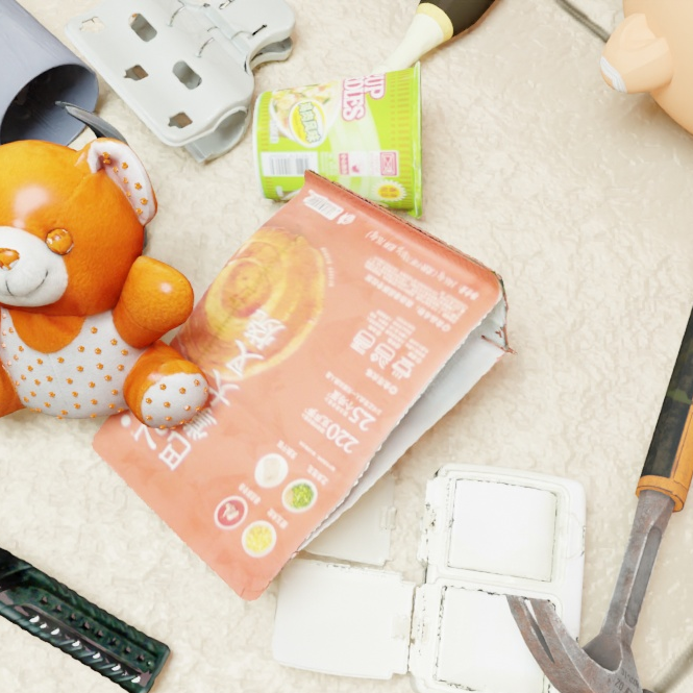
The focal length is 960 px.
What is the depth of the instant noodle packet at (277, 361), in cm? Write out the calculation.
Opposite edges: (155, 513), (432, 236)
True size ≈ 23.2 cm
Size in pixels = √((432 − 155)² + (513 − 236)²) = 392 px
Distance = focal length × true size ÷ size in pixels = 960 × 23.2 ÷ 392 = 56.8 cm
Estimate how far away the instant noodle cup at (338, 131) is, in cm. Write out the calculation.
Opposite edges: (254, 140), (421, 140)
True size ≈ 11.1 cm
Size in pixels = 421 − 254 = 167 px
Distance = focal length × true size ÷ size in pixels = 960 × 11.1 ÷ 167 = 63.8 cm
